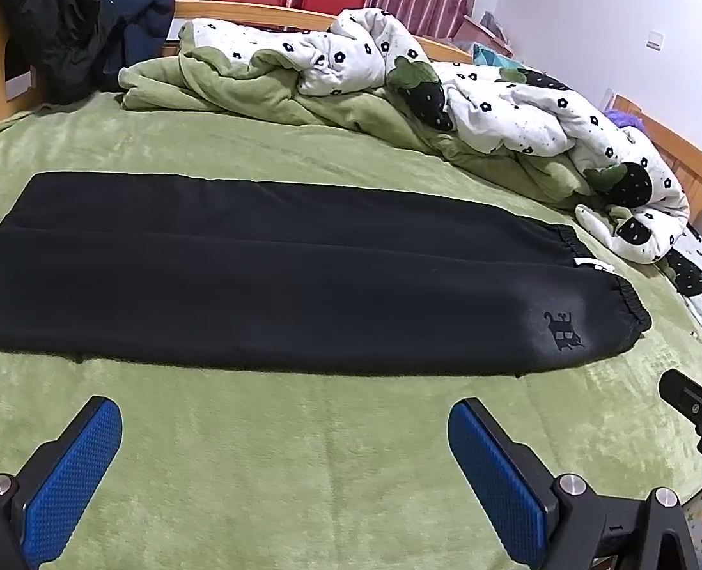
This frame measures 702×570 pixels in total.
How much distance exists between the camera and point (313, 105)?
808 millimetres

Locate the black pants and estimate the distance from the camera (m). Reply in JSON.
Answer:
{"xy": [279, 286], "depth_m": 0.355}

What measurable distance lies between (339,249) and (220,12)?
2.954ft

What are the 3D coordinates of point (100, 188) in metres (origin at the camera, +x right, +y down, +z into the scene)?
(-0.320, -0.129, 0.424)

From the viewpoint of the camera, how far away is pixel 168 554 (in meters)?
0.17

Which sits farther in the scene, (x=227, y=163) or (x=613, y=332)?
(x=227, y=163)

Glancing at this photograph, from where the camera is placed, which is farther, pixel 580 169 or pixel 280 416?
pixel 580 169

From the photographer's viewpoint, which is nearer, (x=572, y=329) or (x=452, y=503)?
(x=452, y=503)

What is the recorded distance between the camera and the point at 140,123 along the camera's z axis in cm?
66.5

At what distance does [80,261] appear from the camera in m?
0.30

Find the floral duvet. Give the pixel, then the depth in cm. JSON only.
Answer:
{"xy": [516, 114], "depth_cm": 75.1}

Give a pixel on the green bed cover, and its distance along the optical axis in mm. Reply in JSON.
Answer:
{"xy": [266, 459], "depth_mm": 246}

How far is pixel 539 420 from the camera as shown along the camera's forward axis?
34.2cm

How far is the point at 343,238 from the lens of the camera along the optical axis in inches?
19.19

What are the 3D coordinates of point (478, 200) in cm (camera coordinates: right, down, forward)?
(25.5, -16.4, 73.9)

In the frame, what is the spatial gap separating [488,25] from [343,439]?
8.223 feet

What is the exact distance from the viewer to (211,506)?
0.682 feet

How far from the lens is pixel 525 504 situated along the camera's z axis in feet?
0.23

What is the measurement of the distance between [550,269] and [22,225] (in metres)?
0.68

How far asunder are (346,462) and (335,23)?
882 mm
